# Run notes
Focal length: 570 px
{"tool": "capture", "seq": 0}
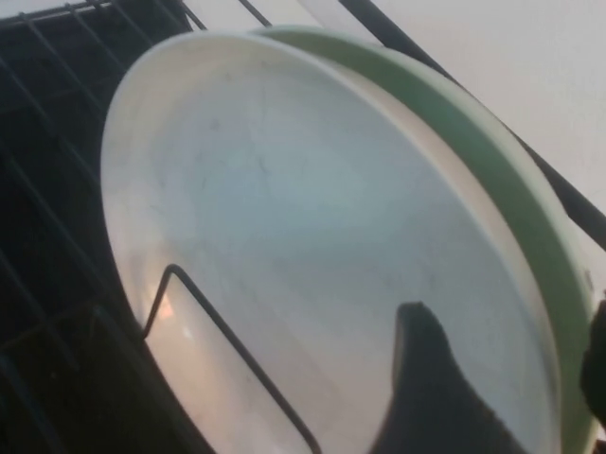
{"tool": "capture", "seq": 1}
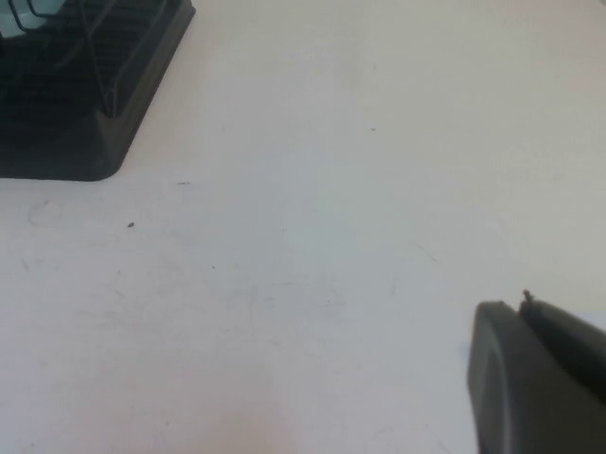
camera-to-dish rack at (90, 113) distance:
34.4 centimeters
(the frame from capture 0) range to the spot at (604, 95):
27.1 centimeters
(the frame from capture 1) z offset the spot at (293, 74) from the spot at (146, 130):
6.3 centimeters
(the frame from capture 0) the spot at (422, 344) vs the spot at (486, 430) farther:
the spot at (422, 344)
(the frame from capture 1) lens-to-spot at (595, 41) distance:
51.2 centimeters
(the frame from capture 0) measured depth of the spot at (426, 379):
8.3 centimeters
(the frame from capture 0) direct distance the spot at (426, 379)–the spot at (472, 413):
1.0 centimeters
